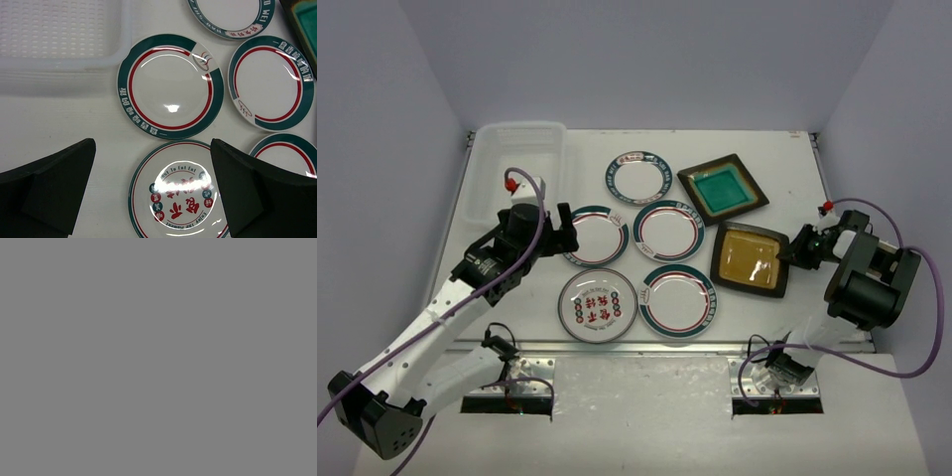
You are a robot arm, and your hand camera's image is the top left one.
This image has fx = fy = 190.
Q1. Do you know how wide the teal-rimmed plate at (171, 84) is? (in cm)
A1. Approximately 19.7 centimeters.

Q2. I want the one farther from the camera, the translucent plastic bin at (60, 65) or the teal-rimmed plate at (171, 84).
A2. The teal-rimmed plate.

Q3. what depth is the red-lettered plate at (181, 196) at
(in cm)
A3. Approximately 34.4 centimeters.

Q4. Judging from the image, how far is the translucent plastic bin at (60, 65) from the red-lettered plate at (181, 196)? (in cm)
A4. Approximately 28.0 centimeters.

